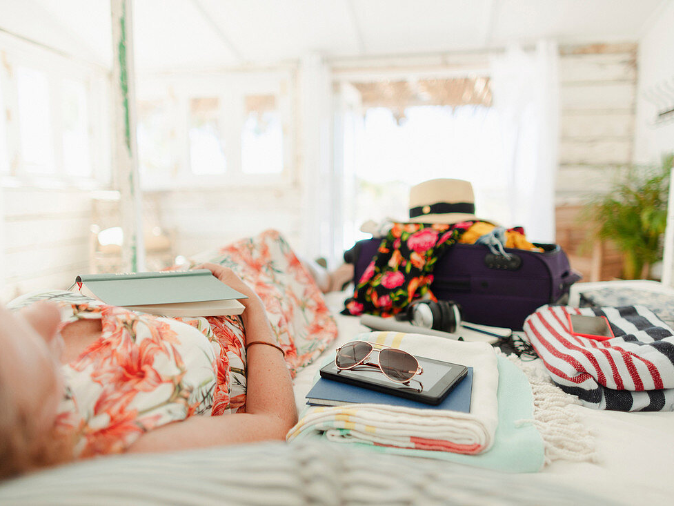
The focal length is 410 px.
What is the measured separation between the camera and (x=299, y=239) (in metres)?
4.22

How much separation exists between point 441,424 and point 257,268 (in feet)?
2.89

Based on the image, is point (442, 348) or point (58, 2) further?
point (58, 2)

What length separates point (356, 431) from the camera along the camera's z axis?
0.66 m

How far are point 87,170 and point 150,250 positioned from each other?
895 millimetres

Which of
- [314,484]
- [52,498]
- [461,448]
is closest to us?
[52,498]

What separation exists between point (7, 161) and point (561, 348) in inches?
141

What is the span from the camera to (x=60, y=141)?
3356 mm

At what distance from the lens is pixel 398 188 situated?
5.57 metres

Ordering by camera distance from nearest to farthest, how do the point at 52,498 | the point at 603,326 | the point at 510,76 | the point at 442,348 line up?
1. the point at 52,498
2. the point at 442,348
3. the point at 603,326
4. the point at 510,76

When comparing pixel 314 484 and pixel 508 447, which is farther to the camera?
pixel 508 447

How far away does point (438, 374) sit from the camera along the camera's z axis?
2.55 ft

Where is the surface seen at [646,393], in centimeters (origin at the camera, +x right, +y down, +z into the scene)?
(63, 29, 83)

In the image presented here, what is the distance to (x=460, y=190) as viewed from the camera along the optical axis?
2.15 metres

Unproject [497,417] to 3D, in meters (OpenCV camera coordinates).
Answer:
(0.27, 0.28, 0.68)

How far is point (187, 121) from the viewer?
4.23 meters

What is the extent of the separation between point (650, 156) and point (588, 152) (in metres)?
0.46

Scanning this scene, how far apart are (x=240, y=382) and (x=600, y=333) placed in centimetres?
95

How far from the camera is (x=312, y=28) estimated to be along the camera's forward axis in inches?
137

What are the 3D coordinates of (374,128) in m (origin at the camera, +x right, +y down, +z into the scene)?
(0.49, -1.63, 5.33)

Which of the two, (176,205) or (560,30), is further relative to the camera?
(176,205)

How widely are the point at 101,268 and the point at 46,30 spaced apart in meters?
1.91

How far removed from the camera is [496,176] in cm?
391
